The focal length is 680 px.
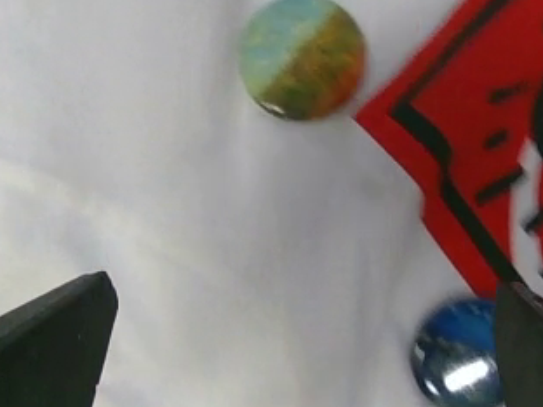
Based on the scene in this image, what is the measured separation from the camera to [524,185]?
0.23m

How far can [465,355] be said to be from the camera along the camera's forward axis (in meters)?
0.23

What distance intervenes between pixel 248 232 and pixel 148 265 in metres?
0.04

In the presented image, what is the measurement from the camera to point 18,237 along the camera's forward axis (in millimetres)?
236

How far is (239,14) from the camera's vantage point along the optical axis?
9.30 inches

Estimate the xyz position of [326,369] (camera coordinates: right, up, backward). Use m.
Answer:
(0.020, -0.060, -0.242)

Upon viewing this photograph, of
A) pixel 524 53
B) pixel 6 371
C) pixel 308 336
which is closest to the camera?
pixel 6 371

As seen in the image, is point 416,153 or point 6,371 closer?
point 6,371

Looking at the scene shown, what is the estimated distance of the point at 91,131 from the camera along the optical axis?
0.23 meters

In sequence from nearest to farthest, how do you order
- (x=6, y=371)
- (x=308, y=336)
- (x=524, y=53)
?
(x=6, y=371), (x=524, y=53), (x=308, y=336)

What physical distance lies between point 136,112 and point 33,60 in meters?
0.04

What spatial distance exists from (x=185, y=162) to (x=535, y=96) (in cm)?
12.5

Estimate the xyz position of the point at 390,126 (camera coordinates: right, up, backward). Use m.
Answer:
(0.041, 0.027, -0.233)

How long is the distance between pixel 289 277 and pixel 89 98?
9.1 cm

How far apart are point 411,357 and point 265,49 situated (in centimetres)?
11.9

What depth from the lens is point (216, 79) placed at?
23.6 cm

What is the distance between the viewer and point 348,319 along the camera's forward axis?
24.0 centimetres

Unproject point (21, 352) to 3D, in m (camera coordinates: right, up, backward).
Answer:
(-0.039, -0.023, -0.110)

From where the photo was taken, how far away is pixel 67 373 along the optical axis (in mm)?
128

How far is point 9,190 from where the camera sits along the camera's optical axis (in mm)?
234

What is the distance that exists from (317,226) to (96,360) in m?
0.11

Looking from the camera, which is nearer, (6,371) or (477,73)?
(6,371)
